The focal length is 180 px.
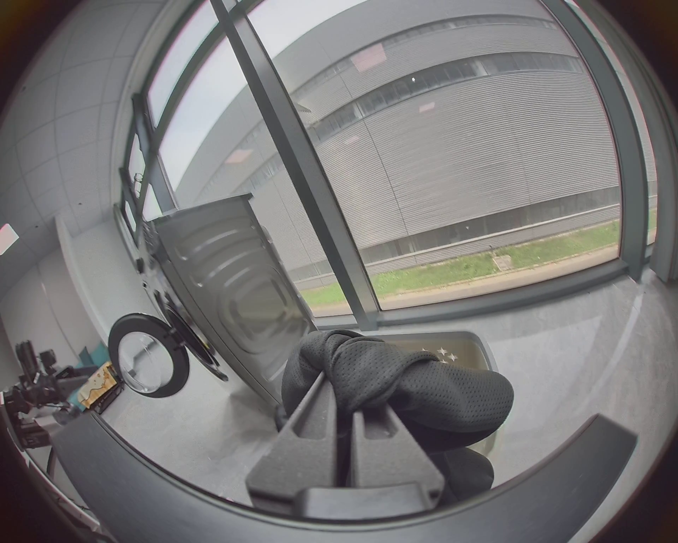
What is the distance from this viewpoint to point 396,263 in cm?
82.3

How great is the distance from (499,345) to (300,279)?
101.8 centimetres

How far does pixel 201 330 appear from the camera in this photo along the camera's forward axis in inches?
15.94

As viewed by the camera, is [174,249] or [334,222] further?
[334,222]

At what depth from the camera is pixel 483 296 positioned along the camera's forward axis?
0.714 meters

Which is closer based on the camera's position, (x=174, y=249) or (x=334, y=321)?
(x=174, y=249)

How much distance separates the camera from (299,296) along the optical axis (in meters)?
0.765

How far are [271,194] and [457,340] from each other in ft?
3.122

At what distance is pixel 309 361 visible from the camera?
0.094 m

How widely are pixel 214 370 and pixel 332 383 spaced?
2.803 ft

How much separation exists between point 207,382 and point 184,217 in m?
1.244

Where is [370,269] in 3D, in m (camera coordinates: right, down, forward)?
(0.148, -0.009, 0.889)

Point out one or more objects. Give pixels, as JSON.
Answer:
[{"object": "mesh cloth", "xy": [410, 388]}]

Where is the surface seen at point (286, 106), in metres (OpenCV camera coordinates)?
(-0.222, -0.683, 0.587)

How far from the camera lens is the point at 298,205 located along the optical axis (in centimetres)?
82.7

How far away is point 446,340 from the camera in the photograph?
332mm

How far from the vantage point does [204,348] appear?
49.9 centimetres

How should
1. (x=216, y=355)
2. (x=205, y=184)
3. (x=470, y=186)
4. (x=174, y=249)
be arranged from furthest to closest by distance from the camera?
(x=205, y=184) > (x=470, y=186) > (x=216, y=355) > (x=174, y=249)
